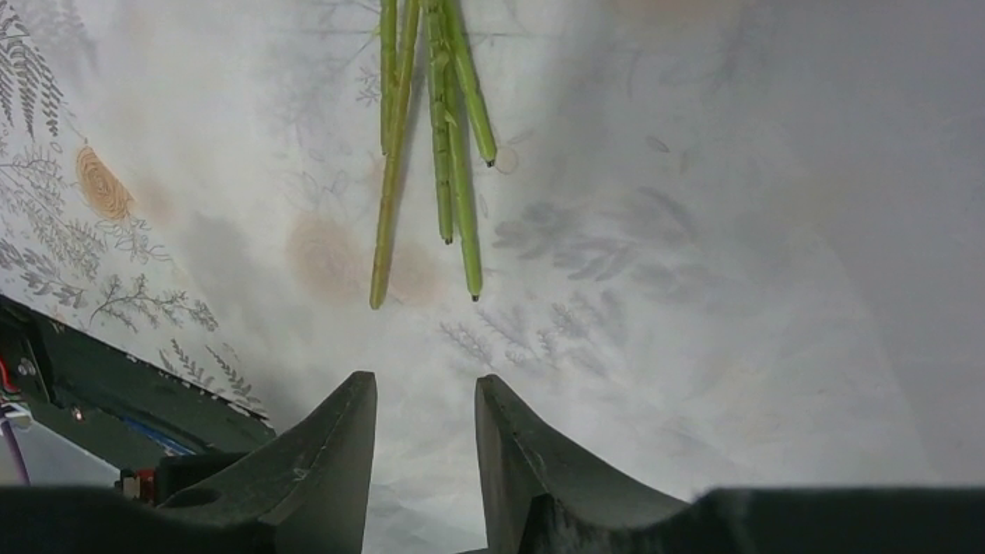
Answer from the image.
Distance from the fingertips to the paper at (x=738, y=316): 104 millimetres.
